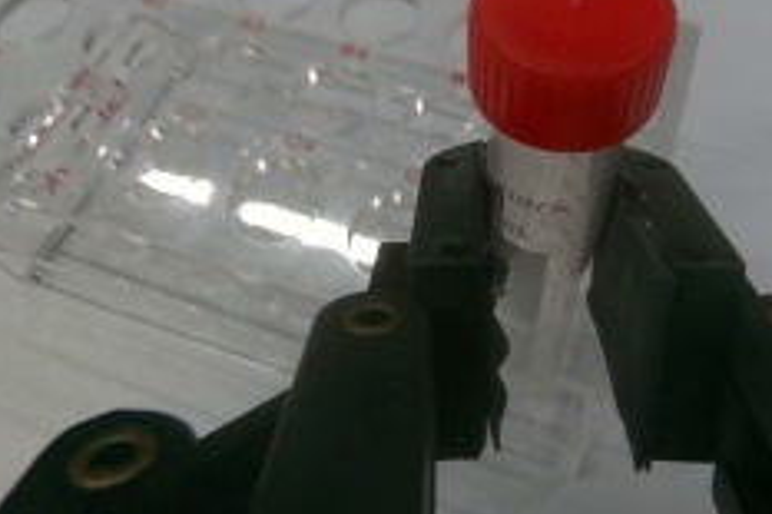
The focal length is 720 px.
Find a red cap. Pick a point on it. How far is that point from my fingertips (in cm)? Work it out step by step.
Where the fingertips would meet: at (529, 210), depth ≈ 11.2 cm
Red cap: at (574, 21), depth ≈ 5.6 cm
Ahead = object depth - fingertip depth = 5.6 - 11.2 = -5.6 cm
Right of the fingertips ≈ -0.1 cm
Down from the fingertips ≈ -1.8 cm
Distance = sqrt(ahead^2 + right^2 + down^2) = sqrt((-5.6)^2 + (-0.1)^2 + (-1.8)^2) = 5.9 cm
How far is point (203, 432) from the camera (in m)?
0.173
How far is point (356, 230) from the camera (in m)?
0.125
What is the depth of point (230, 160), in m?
0.133
